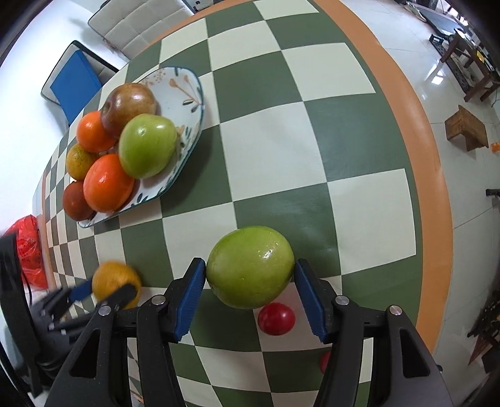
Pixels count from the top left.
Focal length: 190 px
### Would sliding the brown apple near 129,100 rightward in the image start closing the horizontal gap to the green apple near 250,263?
Yes

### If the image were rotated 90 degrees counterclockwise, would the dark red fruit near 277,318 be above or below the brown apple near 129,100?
Above

